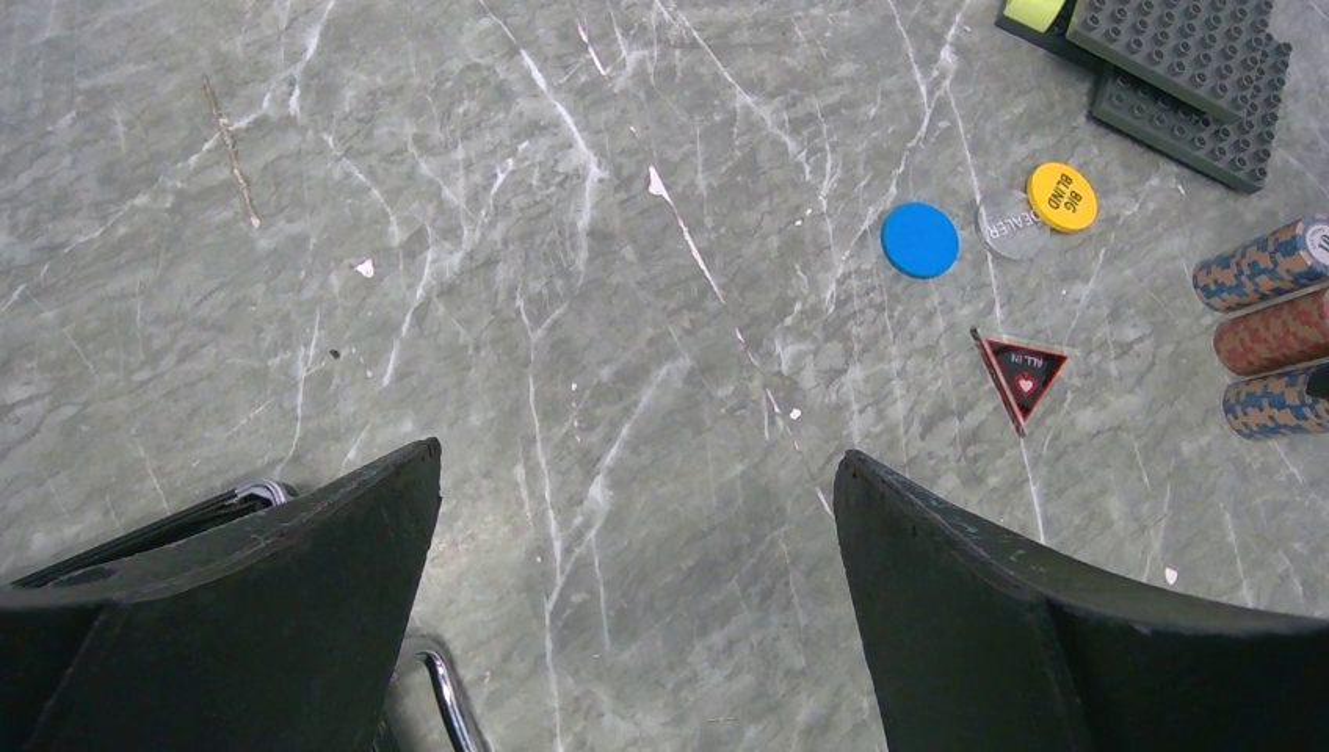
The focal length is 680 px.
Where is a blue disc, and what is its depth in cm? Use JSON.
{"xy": [920, 238], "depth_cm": 42.7}
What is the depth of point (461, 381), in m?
0.374
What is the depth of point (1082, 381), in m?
0.421
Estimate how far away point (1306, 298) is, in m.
0.389
